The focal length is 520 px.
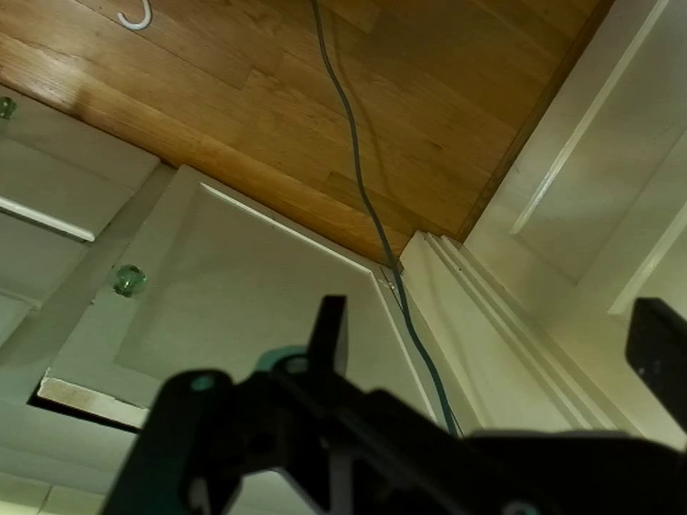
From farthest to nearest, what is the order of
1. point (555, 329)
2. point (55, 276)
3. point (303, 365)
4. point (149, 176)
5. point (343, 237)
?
point (343, 237) → point (149, 176) → point (555, 329) → point (55, 276) → point (303, 365)

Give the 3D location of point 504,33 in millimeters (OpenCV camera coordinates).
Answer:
(357, -496, 1138)

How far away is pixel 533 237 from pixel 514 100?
0.375m

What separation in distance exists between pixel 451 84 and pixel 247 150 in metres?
0.479

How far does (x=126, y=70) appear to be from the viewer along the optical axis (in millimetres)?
1075

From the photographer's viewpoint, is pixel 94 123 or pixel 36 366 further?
pixel 94 123

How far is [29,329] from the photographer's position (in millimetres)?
479

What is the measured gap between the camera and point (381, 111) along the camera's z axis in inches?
46.38

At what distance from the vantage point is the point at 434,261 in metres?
1.128

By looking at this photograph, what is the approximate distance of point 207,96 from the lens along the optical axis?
111.6cm

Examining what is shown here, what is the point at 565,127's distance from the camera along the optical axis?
3.576 ft

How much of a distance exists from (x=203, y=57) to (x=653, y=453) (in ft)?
3.743

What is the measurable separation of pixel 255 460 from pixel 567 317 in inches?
32.00

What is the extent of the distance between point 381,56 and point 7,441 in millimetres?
993

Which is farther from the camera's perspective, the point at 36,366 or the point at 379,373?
the point at 379,373

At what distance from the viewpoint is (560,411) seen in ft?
2.098

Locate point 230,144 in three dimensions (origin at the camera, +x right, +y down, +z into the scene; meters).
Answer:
(-0.243, -0.244, 1.161)

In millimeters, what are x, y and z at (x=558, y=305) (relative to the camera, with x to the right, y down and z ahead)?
(363, 82, 860)

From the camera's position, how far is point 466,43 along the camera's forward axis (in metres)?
1.139

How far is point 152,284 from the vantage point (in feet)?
2.083

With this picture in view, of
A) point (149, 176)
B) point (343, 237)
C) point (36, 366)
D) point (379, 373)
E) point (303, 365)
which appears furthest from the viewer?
point (343, 237)

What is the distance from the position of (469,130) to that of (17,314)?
100.5cm

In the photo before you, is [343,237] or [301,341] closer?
[301,341]
